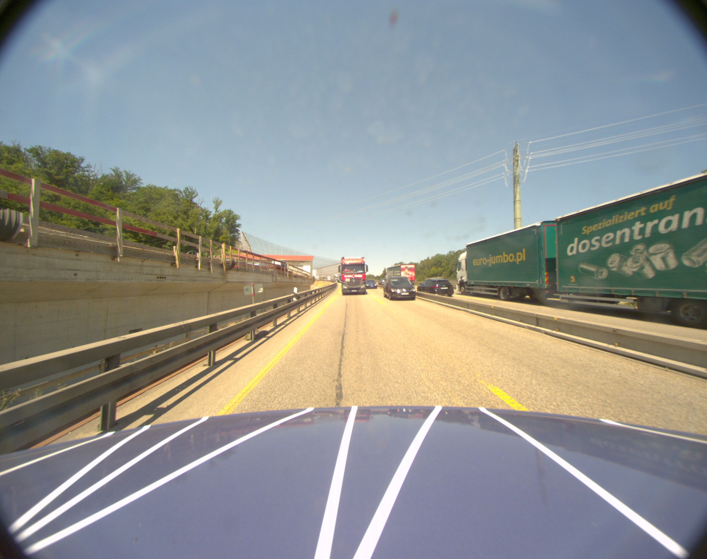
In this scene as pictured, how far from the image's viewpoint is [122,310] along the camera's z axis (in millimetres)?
9314

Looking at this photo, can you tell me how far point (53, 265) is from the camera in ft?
20.6

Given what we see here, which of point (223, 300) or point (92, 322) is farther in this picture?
point (223, 300)

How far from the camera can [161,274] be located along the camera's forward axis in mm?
9888

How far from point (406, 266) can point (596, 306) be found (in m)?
34.2

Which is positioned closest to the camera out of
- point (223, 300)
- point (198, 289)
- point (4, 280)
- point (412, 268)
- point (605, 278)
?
point (4, 280)

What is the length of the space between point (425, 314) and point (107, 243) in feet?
38.8

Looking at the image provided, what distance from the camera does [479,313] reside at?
975cm

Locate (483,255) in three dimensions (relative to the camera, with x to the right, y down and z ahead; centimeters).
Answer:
(876, -179, 1690)

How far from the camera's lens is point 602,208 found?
28.9ft

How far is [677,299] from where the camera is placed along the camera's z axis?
678cm

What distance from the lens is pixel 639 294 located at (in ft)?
25.1

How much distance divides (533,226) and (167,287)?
16.9m

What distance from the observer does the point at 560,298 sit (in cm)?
1209

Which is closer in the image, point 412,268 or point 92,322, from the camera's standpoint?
point 92,322

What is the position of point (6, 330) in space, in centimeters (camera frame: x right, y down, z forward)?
(-865, 120, 616)

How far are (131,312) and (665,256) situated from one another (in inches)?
703

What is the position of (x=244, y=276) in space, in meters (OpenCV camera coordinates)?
(-7.96, -0.42, 17.91)

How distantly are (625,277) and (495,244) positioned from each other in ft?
24.9

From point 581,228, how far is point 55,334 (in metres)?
18.0

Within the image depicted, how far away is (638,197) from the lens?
7663 millimetres

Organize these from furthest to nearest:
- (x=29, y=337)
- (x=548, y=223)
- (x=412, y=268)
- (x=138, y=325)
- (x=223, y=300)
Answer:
1. (x=412, y=268)
2. (x=223, y=300)
3. (x=548, y=223)
4. (x=138, y=325)
5. (x=29, y=337)

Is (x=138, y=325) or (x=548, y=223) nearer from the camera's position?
(x=138, y=325)
